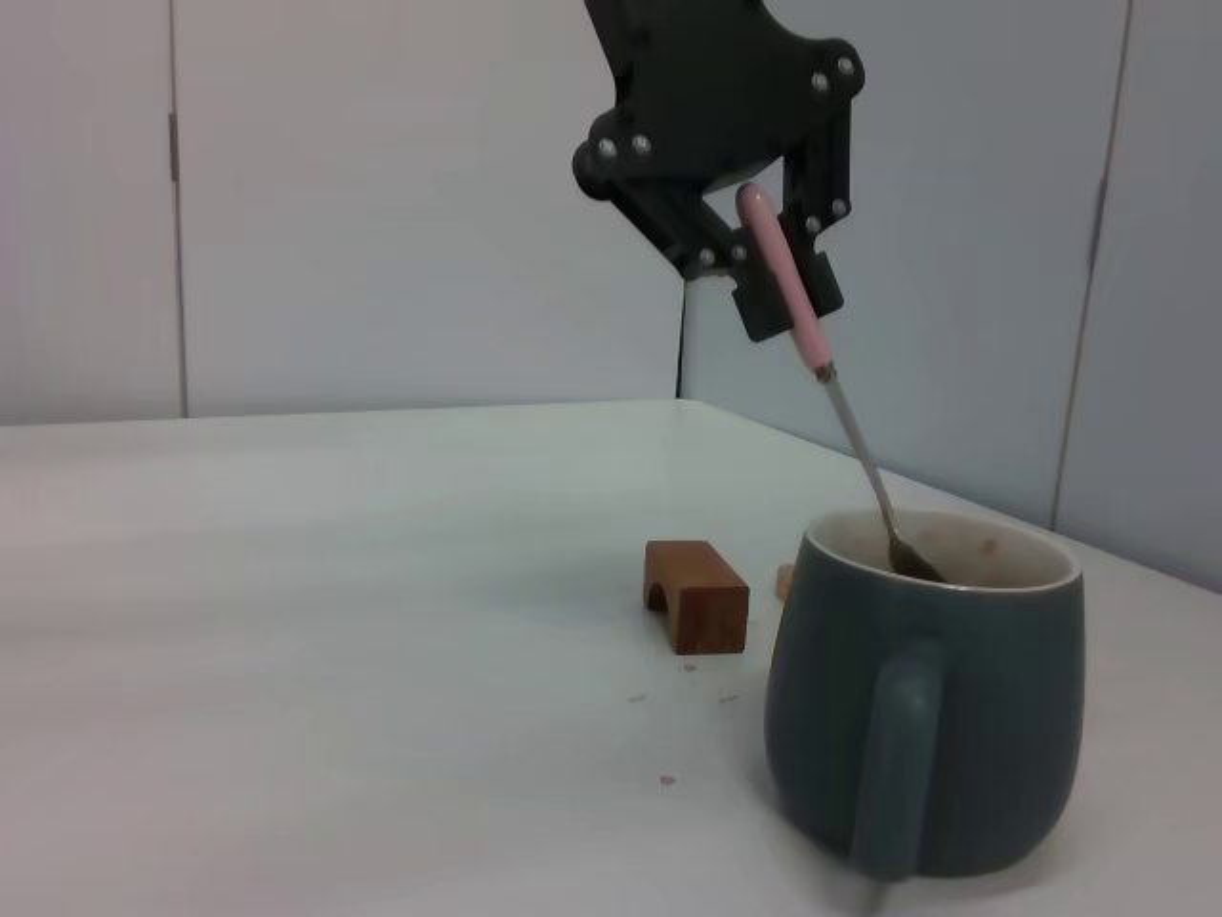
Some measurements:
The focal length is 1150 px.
For the grey cup, the width is 89 mm.
The pink spoon has a depth from the camera of 365 mm.
